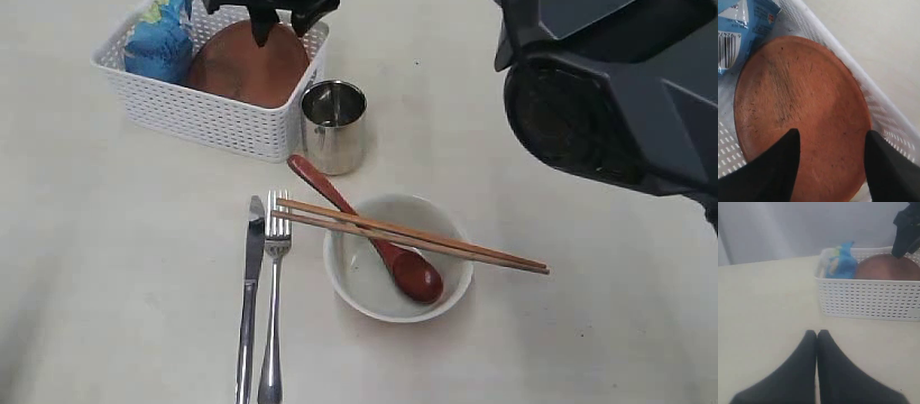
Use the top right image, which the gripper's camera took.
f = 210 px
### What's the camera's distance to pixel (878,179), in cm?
approx. 9 cm

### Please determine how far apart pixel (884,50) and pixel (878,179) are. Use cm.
approx. 16 cm

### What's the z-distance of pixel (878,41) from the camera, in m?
approx. 0.22 m

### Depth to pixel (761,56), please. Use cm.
approx. 20 cm

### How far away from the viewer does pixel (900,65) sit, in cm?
approx. 21 cm

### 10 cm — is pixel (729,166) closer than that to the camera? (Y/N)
N

